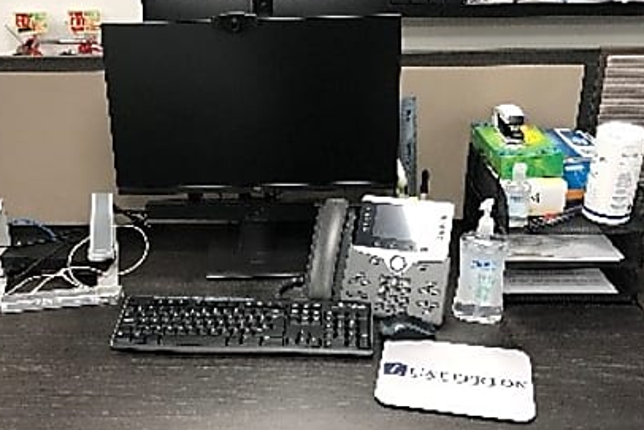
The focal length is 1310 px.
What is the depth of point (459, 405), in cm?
206.3
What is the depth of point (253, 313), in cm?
225.8
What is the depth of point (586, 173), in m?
2.36
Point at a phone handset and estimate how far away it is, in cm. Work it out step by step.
Location: (325, 248)
Endpoints: (316, 297), (335, 199)
Size in pixels = √((335 − 316)² + (297 − 199)²) = 100 px
Real size ≈ 17.9 cm
Distance from the camera = focal length × real size / size in pixels = 1310 × 17.9 / 100 = 234.5 cm
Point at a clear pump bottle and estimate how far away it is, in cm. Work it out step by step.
Location: (481, 272)
Endpoints: (476, 321), (487, 199)
Size in pixels = √((487 − 476)² + (321 − 199)²) = 122 px
Real size ≈ 21.5 cm
Distance from the camera = focal length × real size / size in pixels = 1310 × 21.5 / 122 = 230.9 cm
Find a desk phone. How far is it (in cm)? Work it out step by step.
Location: (383, 254)
Endpoints: (311, 246), (448, 262)
Size in pixels = √((448 − 311)² + (262 − 246)²) = 138 px
Real size ≈ 24.0 cm
Distance from the camera = focal length × real size / size in pixels = 1310 × 24.0 / 138 = 227.8 cm
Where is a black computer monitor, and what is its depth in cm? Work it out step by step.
Location: (253, 107)
Endpoints: (110, 110), (395, 103)
Size in pixels = √((395 − 110)² + (110 − 103)²) = 285 px
Real size ≈ 52.3 cm
Distance from the camera = focal length × real size / size in pixels = 1310 × 52.3 / 285 = 240.4 cm
